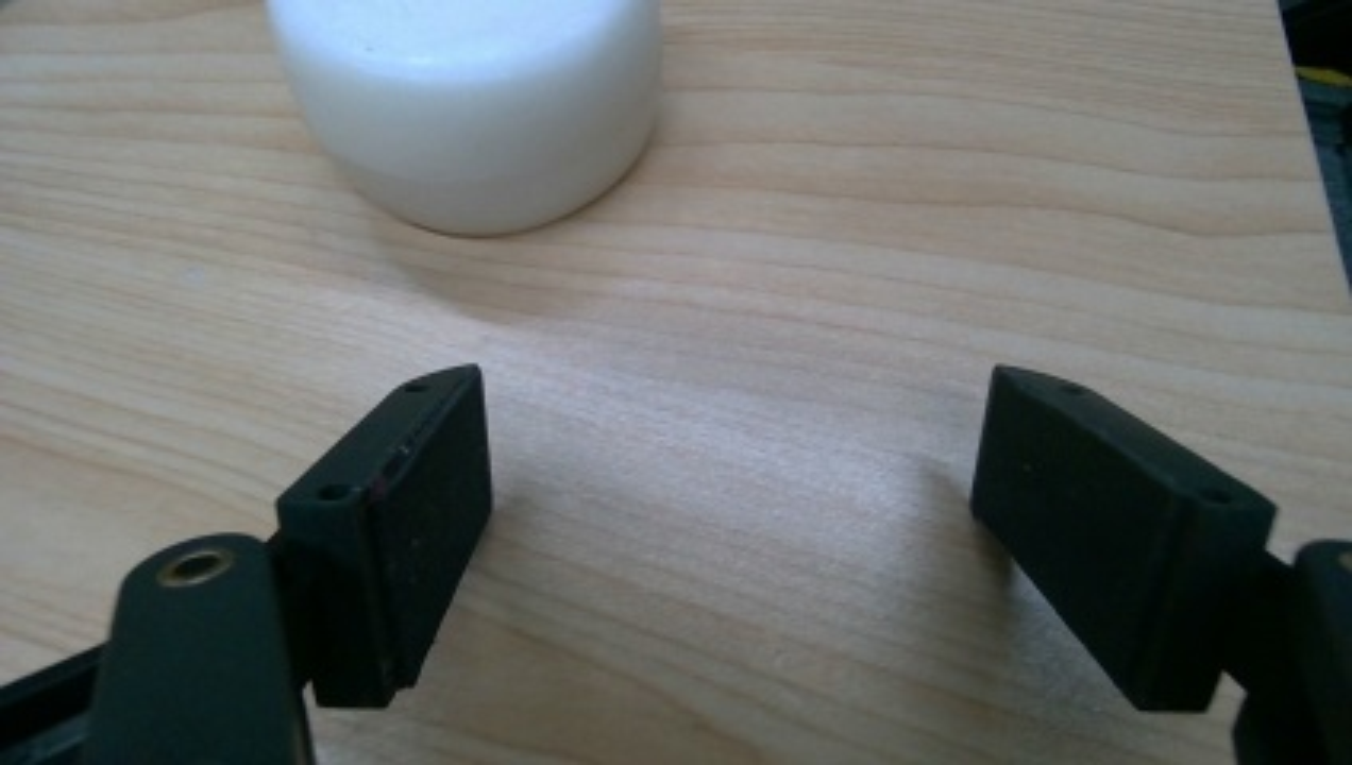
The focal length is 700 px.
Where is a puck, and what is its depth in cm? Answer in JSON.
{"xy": [467, 100], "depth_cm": 10.3}
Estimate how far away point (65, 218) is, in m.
0.135
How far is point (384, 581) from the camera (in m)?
0.063
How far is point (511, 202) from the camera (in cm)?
11.8
